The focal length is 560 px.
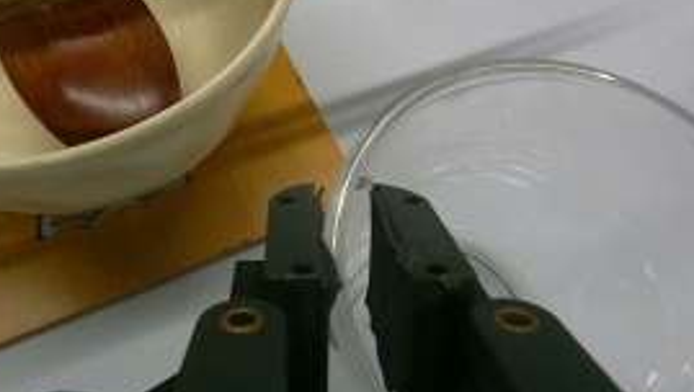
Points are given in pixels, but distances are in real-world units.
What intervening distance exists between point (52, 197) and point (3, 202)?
1.2 cm

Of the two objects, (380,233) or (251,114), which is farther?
(251,114)

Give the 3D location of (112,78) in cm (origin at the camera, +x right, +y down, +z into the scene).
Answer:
(-6.2, -3.1, 14.3)

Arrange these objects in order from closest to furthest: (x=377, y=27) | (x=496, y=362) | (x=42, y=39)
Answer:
(x=496, y=362) < (x=42, y=39) < (x=377, y=27)

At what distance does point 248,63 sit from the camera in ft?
0.360

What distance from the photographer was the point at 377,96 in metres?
0.193

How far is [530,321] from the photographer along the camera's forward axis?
7.2cm

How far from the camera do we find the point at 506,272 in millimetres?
177

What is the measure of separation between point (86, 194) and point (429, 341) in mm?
80

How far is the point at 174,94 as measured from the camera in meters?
0.153

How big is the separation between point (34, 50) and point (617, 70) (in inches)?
7.65

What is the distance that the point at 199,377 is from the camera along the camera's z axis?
0.197 ft

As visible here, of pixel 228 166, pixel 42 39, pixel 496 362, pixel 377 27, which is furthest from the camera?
pixel 377 27

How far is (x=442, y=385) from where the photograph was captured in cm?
7.9

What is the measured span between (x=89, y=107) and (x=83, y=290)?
50mm

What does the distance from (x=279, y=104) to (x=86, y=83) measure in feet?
0.204

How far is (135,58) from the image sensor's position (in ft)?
0.480

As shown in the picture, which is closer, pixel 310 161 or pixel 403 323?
pixel 403 323

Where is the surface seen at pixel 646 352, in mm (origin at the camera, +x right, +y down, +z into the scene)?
(88, 46, 172)

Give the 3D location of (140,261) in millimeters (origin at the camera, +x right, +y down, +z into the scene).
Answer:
(-59, 19, 155)

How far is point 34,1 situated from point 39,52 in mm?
41

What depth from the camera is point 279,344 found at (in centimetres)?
6.6
